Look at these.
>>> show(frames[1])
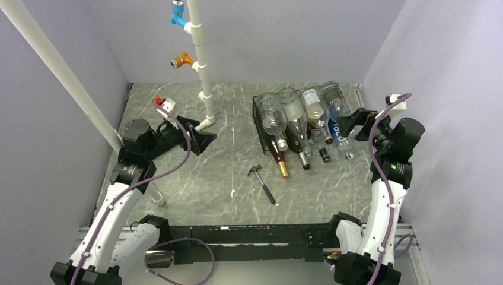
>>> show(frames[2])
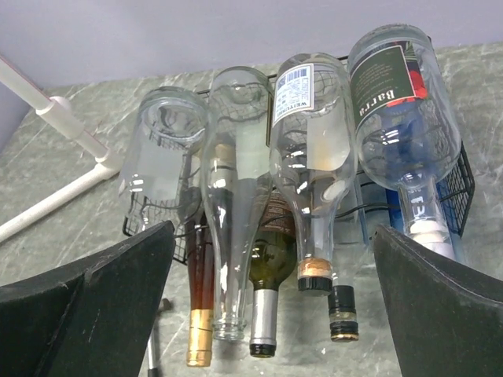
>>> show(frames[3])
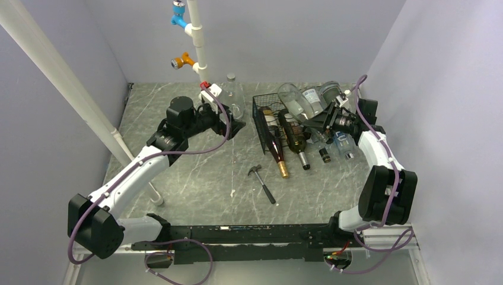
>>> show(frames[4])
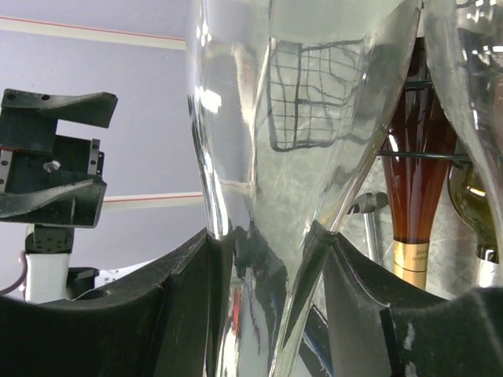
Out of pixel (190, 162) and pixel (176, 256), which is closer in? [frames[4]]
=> Pixel (176, 256).
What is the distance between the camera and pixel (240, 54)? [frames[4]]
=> Roughly 3.9 inches.
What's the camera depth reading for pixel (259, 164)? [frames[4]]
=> Roughly 4.3 inches.
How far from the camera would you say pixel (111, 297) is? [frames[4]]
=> Roughly 2.8 inches.
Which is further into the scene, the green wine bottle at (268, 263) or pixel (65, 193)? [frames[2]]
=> Pixel (65, 193).
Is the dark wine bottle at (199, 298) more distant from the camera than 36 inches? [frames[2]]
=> No.
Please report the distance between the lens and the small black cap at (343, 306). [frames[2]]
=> Roughly 13.6 inches.
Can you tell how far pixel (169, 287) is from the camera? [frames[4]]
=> Roughly 3.2 inches.
